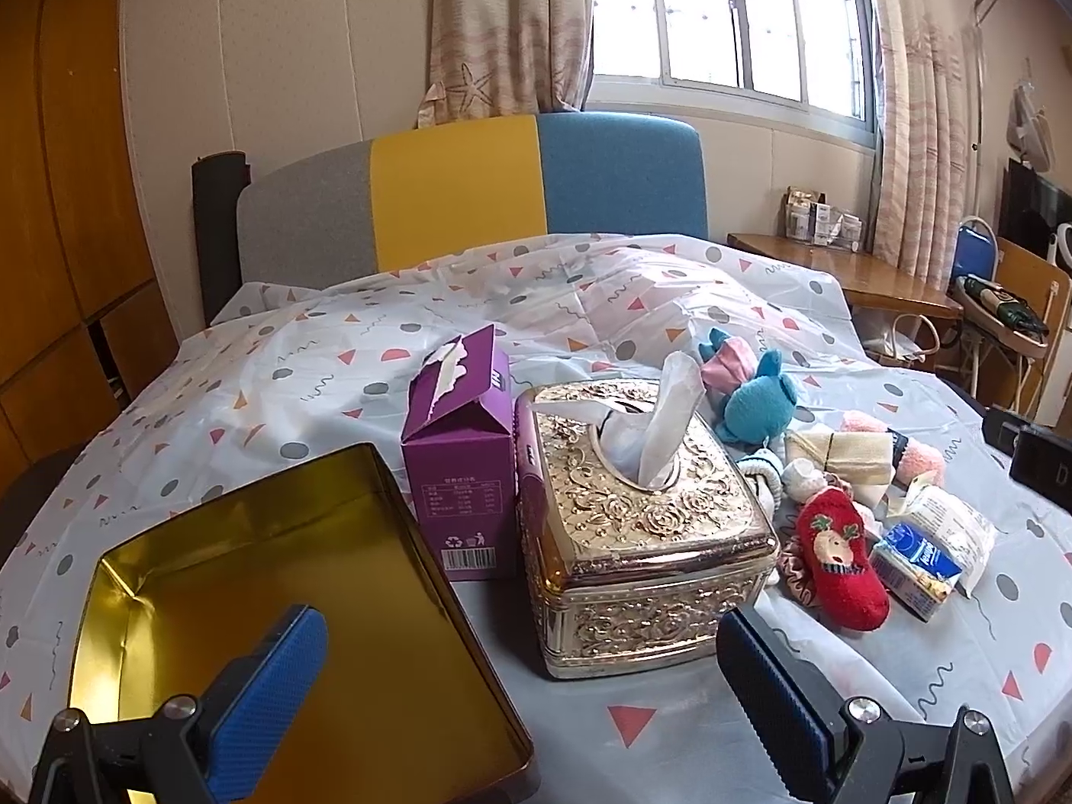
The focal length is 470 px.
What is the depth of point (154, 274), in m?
1.108
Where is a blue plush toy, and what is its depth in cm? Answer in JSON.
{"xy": [759, 409], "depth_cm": 38.5}
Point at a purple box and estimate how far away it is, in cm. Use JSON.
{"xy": [458, 443], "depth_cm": 24.5}
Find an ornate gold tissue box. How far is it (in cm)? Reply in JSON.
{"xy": [632, 570], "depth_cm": 19.6}
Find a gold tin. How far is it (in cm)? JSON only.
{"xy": [407, 743], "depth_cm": 22.0}
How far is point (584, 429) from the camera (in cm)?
26.7
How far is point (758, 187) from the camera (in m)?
1.094
